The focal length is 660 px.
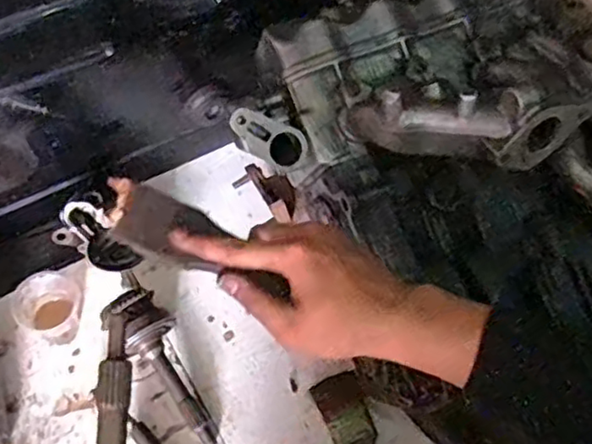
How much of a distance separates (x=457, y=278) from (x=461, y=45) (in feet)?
0.744

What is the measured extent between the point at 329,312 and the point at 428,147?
200 mm

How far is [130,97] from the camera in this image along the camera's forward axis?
2.707ft

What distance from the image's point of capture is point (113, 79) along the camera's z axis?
81.4cm

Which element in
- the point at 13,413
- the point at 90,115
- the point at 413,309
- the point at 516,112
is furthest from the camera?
the point at 90,115

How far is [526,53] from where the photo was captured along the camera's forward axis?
0.624 meters

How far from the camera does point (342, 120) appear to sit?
0.614 metres

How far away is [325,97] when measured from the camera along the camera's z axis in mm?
616

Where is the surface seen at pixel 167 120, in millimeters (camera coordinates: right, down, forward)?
(-164, -130, 839)

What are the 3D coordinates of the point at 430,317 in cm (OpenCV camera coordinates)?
(8.7, 6.1, 42.9)

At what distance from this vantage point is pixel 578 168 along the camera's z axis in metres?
0.610

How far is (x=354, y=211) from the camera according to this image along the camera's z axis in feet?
1.977

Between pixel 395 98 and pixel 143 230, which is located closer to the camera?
pixel 143 230

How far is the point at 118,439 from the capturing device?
14.79 inches

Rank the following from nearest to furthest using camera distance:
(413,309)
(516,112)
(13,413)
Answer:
(413,309)
(516,112)
(13,413)

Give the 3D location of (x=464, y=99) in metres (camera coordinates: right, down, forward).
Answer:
(0.136, -0.099, 0.534)

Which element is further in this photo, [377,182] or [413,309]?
[377,182]

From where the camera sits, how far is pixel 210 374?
2.515 feet

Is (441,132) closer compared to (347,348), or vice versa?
(347,348)

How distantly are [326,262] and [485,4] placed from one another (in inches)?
15.06

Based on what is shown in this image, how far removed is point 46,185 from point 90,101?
12.3 cm

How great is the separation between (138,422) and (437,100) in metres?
0.460

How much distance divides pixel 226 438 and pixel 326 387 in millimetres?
124
